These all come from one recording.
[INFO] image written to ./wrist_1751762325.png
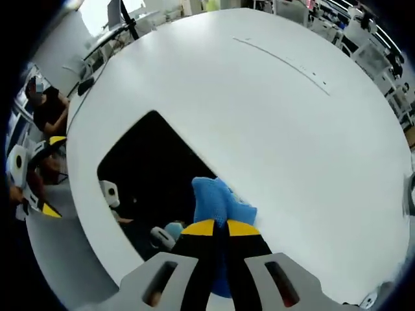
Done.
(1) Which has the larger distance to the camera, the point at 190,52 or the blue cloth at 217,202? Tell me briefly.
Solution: I think the point at 190,52.
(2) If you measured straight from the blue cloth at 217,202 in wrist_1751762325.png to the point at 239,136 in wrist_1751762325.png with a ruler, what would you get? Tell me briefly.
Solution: I get 9.9 cm.
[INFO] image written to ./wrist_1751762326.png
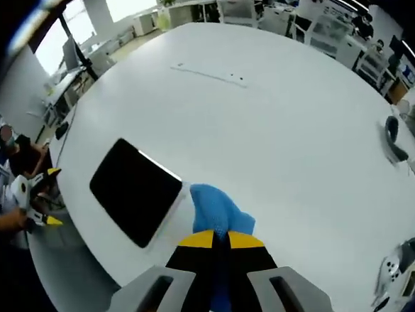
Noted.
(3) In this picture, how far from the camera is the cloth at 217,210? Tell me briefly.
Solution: 11.3 cm.
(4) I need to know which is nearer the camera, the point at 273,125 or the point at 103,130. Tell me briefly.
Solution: The closer one is the point at 273,125.
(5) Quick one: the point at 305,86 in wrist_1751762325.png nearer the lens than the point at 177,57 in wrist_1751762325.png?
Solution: Yes.
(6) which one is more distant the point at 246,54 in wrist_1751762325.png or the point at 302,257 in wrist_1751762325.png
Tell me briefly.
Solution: The point at 246,54 in wrist_1751762325.png, it's more distant.
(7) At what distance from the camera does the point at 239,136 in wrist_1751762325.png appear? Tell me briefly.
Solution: Maybe 18.2 cm.
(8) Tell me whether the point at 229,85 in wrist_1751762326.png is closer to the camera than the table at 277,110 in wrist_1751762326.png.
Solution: No.
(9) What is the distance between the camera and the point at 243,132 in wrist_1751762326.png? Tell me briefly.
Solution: I'd estimate 30.6 cm.
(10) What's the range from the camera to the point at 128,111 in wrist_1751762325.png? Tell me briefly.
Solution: The depth is 21.6 cm.
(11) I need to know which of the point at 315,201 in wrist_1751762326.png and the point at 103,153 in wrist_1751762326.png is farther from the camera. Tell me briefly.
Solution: The point at 103,153 in wrist_1751762326.png is further away.
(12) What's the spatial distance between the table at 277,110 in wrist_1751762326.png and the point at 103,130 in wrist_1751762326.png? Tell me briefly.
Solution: Just about 49.0 cm.
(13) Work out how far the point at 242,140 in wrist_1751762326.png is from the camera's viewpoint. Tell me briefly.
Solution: Depth: 29.8 cm.
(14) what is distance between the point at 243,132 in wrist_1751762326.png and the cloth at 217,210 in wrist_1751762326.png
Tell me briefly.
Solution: It comes to 22.4 cm.
